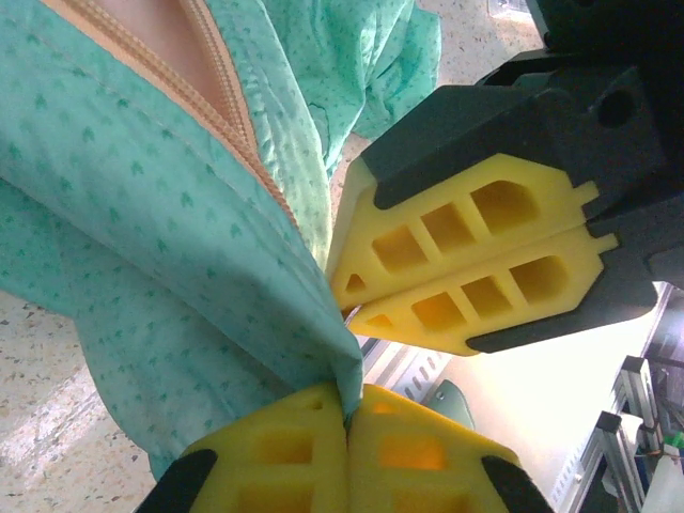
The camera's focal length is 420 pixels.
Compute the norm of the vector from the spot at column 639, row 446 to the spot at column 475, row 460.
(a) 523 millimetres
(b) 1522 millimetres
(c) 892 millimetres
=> c
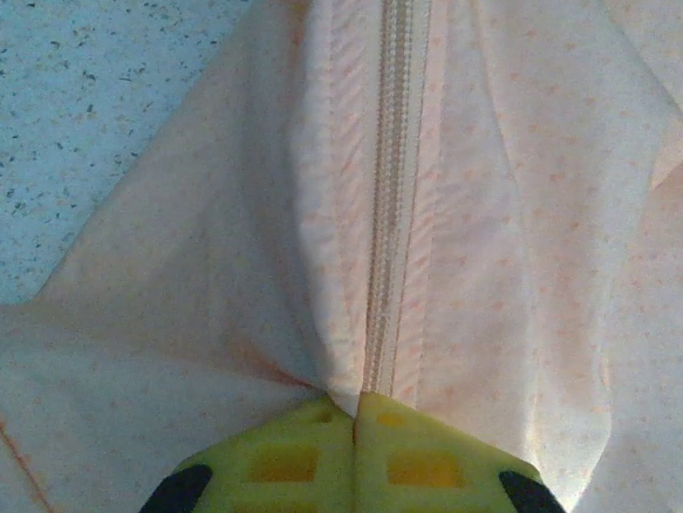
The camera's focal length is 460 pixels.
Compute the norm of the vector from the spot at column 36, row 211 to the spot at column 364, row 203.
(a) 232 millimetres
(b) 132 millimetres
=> b
